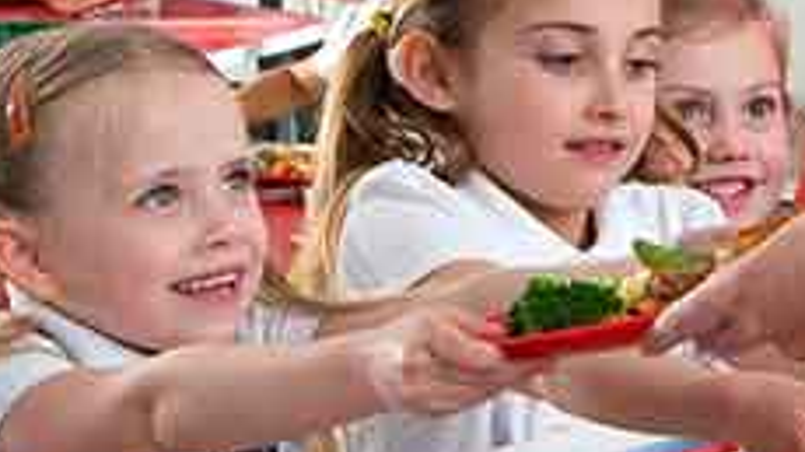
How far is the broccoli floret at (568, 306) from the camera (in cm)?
221.3
